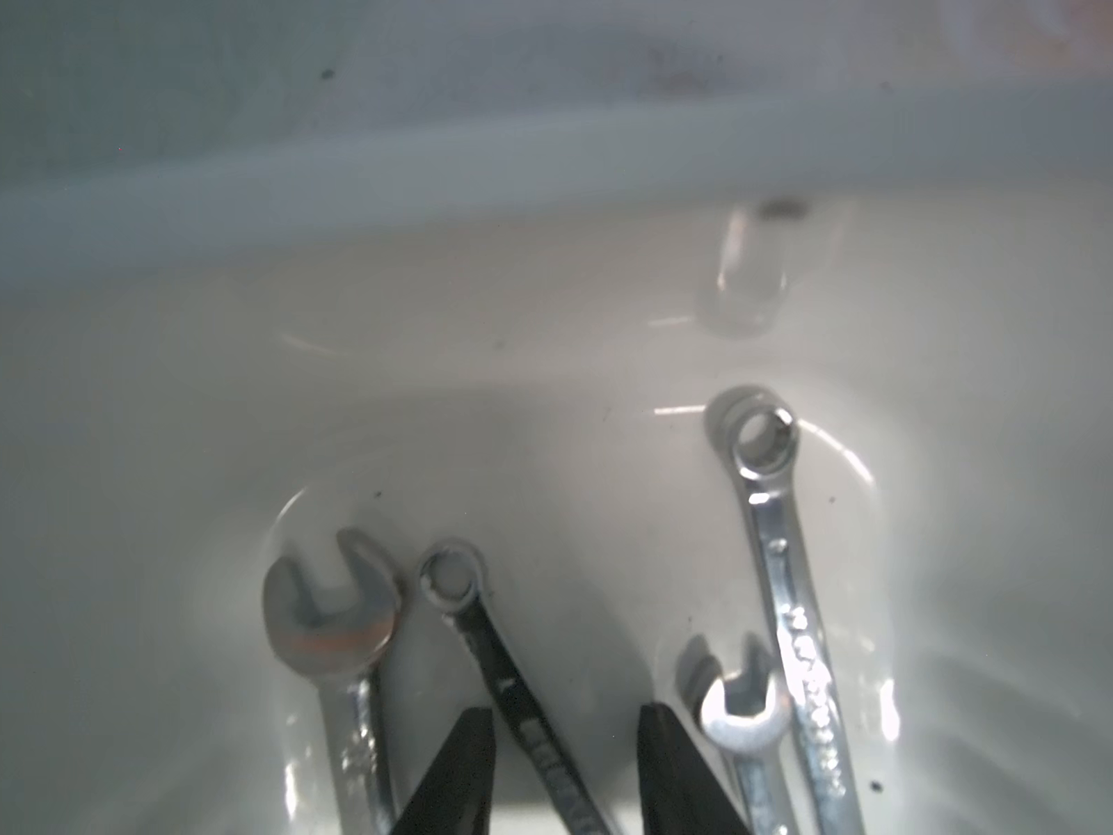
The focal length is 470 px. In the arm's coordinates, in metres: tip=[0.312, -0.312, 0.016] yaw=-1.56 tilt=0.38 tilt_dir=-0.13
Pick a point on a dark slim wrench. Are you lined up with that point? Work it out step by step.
Dark slim wrench: at (492, 673)
Spot straight below the gripper: (567, 710)
Gap right in the image ≈ -0.015 m
Gap up in the image ≈ 0.008 m
Image right, in the arm's axes = (cos(yaw), sin(yaw)) = (cos(-1.56), sin(-1.56)) = (0.011, -1.000)
Image up, in the arm's axes = (-sin(yaw), cos(yaw)) = (1.000, 0.011)
Move = gap right · image right + gap up · image up = -0.015 · (0.011, -1.000) + 0.008 · (1.000, 0.011) = (0.008, 0.015) m
Goal = tip + move = (0.312, -0.312) + (0.008, 0.015) = (0.320, -0.297) m
Length of the move = √(0.008² + 0.015²) = 0.017 m
Lined up (within 0.02 m)? 0.017 < 0.02, so yes
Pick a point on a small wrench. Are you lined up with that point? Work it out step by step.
Small wrench: at (739, 713)
Spot straight below the gripper: (567, 710)
Gap right in the image ≈ 0.035 m
Gap up in the image ≈ 0.000 m
Image right, in the arm's axes = (cos(yaw), sin(yaw)) = (cos(-1.56), sin(-1.56)) = (0.011, -1.000)
Image up, in the arm's axes = (-sin(yaw), cos(yaw)) = (1.000, 0.011)
Move = gap right · image right + gap up · image up = 0.035 · (0.011, -1.000) + 0.000 · (1.000, 0.011) = (0.000, -0.035) m
Goal = tip + move = (0.312, -0.312) + (0.000, -0.035) = (0.312, -0.347) m
Length of the move = √(0.000² + (-0.035)²) = 0.035 m
Lined up (within 0.02 m)? 0.035 ≥ 0.02, so no
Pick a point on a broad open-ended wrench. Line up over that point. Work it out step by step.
Broad open-ended wrench: at (328, 614)
Spot straight below the gripper: (567, 710)
Gap right in the image ≈ -0.046 m
Gap up in the image ≈ 0.020 m
Image right, in the arm's axes = (cos(yaw), sin(yaw)) = (cos(-1.56), sin(-1.56)) = (0.011, -1.000)
Image up, in the arm's axes = (-sin(yaw), cos(yaw)) = (1.000, 0.011)
Move = gap right · image right + gap up · image up = -0.046 · (0.011, -1.000) + 0.020 · (1.000, 0.011) = (0.019, 0.046) m
Goal = tip + move = (0.312, -0.312) + (0.019, 0.046) = (0.331, -0.266) m
Length of the move = √(0.019² + 0.046²) = 0.050 m
Lined up to begin with (within 0.02 m)? 0.050 ≥ 0.02, so no
